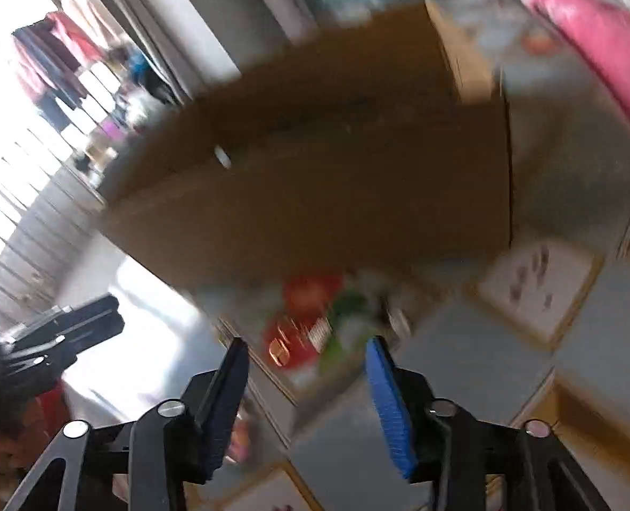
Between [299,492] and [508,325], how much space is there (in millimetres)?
147

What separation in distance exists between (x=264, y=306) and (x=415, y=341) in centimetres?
11.6

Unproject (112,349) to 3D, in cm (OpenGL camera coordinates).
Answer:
(-22.7, -10.4, -30.3)

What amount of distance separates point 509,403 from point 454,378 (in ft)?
0.110

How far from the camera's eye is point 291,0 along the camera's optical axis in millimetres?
1456

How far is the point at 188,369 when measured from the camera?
0.235m

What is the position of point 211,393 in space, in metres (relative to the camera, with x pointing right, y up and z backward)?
(-0.027, -0.036, -0.077)

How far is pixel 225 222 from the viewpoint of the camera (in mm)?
212

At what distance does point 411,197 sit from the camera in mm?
163

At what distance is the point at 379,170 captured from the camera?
6.05 inches

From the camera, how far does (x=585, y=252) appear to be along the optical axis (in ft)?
0.475

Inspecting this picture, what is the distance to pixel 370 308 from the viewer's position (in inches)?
7.83

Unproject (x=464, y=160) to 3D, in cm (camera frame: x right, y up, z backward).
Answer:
(6.8, 4.4, -13.4)

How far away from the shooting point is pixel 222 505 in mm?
154

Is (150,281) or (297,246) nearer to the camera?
(297,246)

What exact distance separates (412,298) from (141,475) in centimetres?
17.2

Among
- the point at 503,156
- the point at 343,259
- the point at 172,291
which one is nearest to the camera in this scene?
the point at 503,156

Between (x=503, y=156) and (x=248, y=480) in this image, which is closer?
(x=503, y=156)

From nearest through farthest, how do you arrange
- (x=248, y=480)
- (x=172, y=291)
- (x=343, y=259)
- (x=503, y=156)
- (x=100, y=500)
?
(x=100, y=500)
(x=503, y=156)
(x=248, y=480)
(x=343, y=259)
(x=172, y=291)

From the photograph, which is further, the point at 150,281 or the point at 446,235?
the point at 150,281

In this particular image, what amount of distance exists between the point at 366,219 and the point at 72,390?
0.402 meters

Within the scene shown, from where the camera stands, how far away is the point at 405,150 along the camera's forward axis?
14.0 centimetres

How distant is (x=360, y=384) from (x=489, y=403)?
0.073 m
